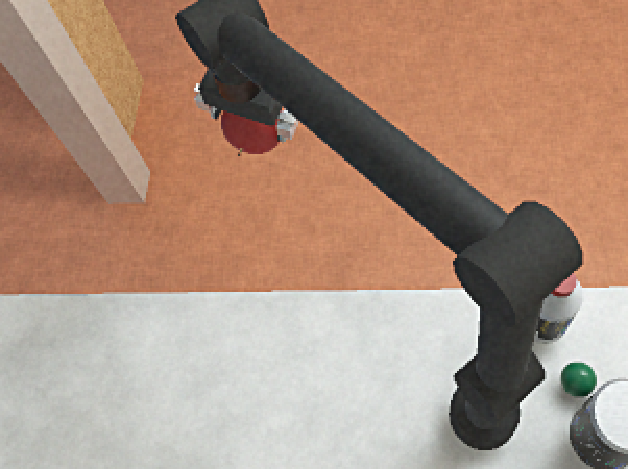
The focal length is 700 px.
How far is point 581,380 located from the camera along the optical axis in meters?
0.77

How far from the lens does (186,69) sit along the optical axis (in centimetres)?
221.8

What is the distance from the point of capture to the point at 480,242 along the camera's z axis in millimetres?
450

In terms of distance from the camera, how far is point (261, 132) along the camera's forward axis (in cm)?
82.0

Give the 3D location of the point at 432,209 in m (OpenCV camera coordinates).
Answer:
(0.082, -0.018, 0.477)

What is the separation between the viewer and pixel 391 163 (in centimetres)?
50.0

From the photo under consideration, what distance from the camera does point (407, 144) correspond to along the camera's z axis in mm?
506

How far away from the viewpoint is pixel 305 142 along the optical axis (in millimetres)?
2041

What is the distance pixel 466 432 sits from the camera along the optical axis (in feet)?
2.50

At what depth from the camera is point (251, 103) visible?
748 millimetres
